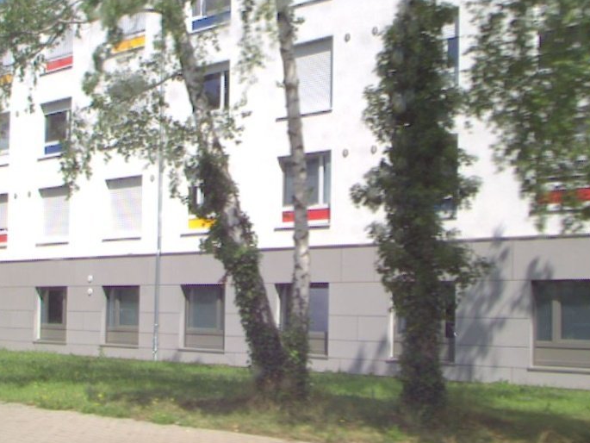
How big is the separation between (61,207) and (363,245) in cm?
1207

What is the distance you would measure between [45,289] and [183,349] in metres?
7.02

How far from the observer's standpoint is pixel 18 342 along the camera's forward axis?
1124 inches

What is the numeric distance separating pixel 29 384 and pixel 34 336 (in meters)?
14.9

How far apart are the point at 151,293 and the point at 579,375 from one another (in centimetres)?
1253

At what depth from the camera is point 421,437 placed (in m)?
8.93

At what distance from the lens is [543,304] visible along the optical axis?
18419mm

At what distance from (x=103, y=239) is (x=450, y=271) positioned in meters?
18.5

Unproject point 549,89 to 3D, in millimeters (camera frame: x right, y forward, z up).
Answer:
(2179, 7617, 1081)

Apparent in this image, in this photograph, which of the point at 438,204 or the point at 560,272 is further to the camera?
the point at 560,272

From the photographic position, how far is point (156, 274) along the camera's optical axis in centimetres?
2482

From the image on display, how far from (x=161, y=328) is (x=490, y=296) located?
1005 cm

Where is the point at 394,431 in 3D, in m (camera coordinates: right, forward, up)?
(1.09, 9.29, -2.23)

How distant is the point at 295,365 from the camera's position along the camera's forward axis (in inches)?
455

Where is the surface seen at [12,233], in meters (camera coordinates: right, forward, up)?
(-10.01, 29.30, -0.42)

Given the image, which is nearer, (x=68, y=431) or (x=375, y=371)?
(x=68, y=431)

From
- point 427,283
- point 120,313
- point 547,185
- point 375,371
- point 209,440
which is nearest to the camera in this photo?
point 547,185

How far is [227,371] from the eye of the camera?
19.3 metres

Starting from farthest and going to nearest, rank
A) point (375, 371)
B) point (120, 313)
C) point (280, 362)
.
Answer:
1. point (120, 313)
2. point (375, 371)
3. point (280, 362)

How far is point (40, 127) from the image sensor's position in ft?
94.6

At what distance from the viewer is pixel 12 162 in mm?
29576

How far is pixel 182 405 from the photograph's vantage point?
11583mm

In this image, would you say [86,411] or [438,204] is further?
[86,411]
